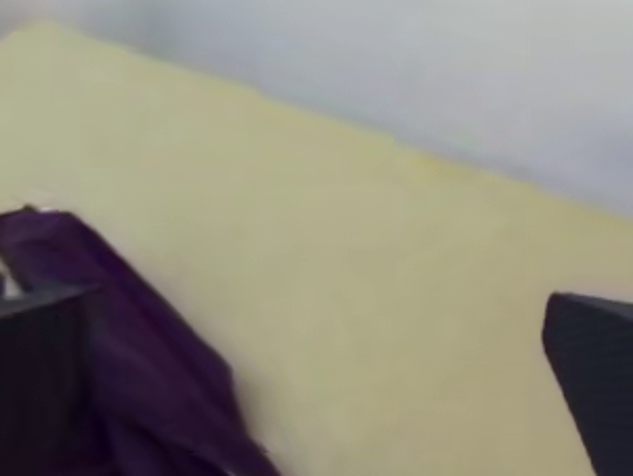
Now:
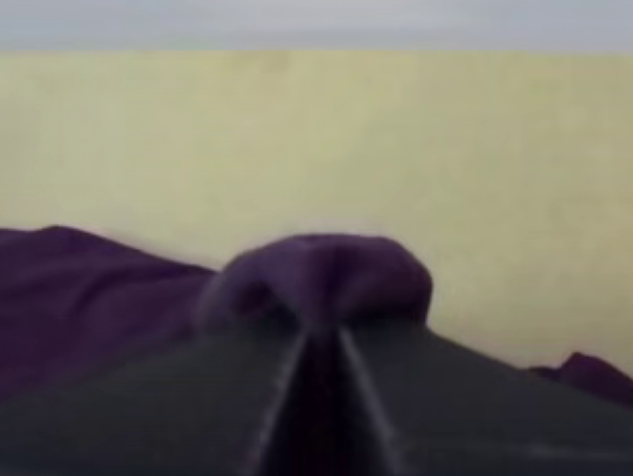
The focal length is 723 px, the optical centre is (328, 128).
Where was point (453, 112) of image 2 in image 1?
[582, 247]
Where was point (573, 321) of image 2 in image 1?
hidden
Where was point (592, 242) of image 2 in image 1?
out of view
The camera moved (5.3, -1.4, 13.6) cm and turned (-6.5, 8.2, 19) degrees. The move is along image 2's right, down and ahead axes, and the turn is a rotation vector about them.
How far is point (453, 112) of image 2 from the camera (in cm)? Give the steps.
In image 1: (582, 247)
Lens distortion: too large to triangulate
Depth by eye: about 38.2 cm
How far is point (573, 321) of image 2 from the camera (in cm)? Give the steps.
In image 1: hidden, so can't triangulate
Depth by eye: about 28.1 cm
